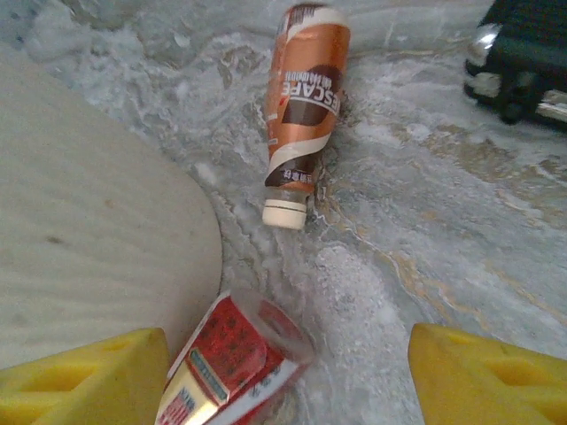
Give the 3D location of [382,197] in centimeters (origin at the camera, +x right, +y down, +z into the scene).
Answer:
(7.2, -1.1, 25.4)

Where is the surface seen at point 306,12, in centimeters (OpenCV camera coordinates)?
(1.6, -14.4, 24.7)

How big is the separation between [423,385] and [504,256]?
166 millimetres

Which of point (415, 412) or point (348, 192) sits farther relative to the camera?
point (348, 192)

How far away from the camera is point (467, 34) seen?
264mm

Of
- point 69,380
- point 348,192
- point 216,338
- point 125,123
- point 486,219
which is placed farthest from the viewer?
point 125,123

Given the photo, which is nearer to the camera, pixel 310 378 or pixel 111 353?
pixel 111 353

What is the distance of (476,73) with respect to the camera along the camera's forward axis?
0.208 metres

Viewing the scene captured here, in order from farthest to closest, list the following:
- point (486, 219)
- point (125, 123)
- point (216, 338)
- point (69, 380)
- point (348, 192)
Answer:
point (125, 123) > point (348, 192) > point (486, 219) > point (216, 338) > point (69, 380)

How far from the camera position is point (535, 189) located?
0.714ft

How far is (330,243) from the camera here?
0.260m

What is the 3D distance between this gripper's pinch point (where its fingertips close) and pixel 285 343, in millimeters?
120

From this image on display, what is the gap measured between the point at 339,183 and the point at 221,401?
170 mm

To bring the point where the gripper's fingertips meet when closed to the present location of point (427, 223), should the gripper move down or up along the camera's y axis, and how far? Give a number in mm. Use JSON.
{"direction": "up", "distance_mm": 28}

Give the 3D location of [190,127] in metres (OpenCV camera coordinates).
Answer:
(-0.096, -0.087, 0.350)

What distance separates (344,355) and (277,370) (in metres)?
0.063

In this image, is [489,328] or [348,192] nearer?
[489,328]

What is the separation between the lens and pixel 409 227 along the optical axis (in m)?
0.241

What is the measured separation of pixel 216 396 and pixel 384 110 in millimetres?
232

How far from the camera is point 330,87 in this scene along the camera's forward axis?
24.9 centimetres

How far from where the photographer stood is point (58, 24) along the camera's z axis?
0.516m

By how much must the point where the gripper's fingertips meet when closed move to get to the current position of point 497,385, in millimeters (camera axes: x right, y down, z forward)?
(36, -5, -33)

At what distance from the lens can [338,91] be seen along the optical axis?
0.255m

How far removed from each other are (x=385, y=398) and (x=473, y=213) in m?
0.133

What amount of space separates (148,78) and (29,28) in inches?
12.81

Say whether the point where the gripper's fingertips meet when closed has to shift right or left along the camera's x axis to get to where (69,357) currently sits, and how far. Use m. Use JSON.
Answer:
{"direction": "left", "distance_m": 0.047}

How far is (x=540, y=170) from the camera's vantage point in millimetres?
219
